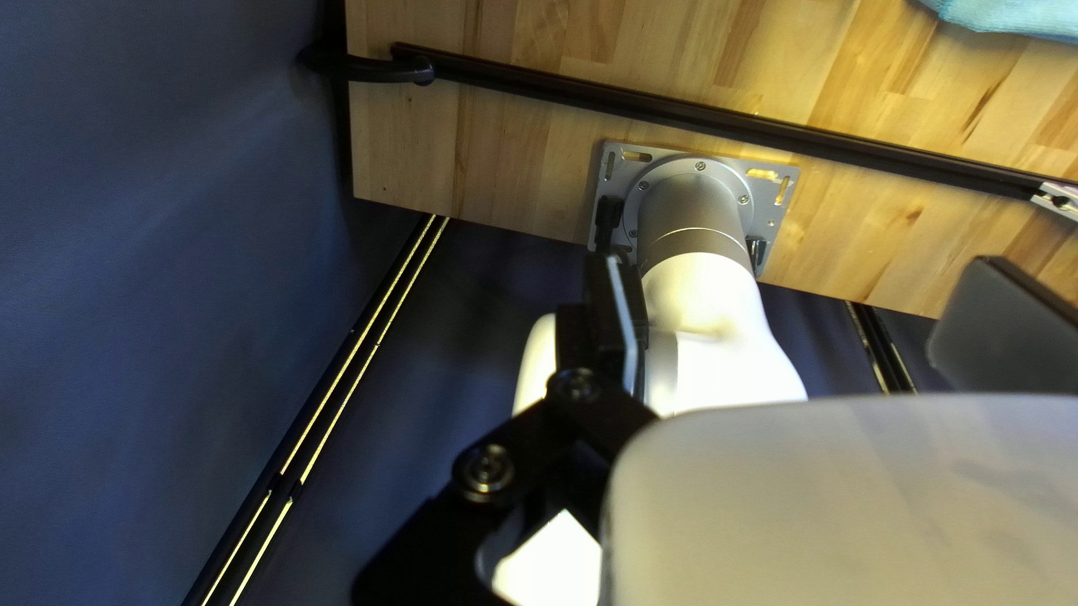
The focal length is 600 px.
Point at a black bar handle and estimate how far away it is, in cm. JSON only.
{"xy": [327, 62], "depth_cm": 51.9}
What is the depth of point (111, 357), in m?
0.379
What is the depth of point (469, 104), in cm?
56.1
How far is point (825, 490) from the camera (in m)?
0.068
